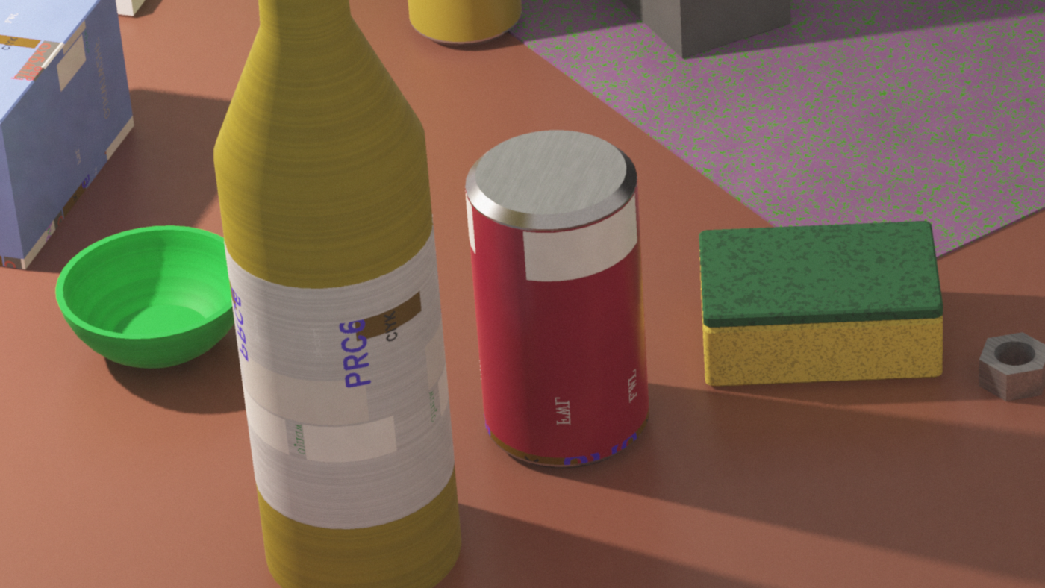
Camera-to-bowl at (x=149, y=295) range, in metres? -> 1.55 m.
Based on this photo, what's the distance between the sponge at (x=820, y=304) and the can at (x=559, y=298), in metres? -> 0.13 m.
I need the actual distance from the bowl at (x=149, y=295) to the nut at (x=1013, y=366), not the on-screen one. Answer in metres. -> 0.37 m.
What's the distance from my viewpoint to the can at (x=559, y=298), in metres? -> 1.39 m.
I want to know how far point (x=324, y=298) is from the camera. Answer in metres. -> 1.30 m.
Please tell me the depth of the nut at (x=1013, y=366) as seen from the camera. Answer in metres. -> 1.46 m.
